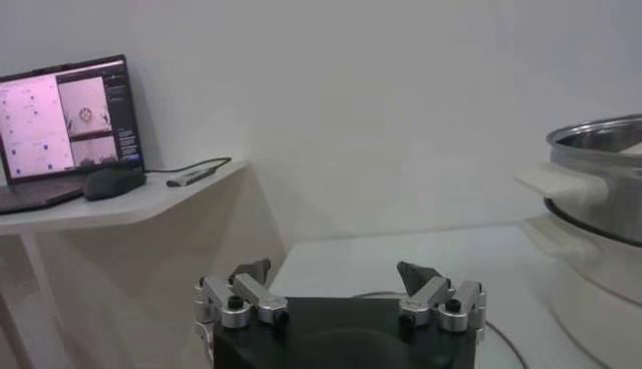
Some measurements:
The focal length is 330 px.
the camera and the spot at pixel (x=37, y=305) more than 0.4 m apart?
yes
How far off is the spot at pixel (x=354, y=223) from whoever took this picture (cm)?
Its depth is about 72.1 cm.
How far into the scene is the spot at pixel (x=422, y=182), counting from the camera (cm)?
It's roughly 67.7 cm from the lens.
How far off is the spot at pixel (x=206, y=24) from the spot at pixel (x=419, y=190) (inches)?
Close to 22.0 in.
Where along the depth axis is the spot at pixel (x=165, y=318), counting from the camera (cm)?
Maybe 88.6 cm.
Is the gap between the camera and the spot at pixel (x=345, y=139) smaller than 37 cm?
no
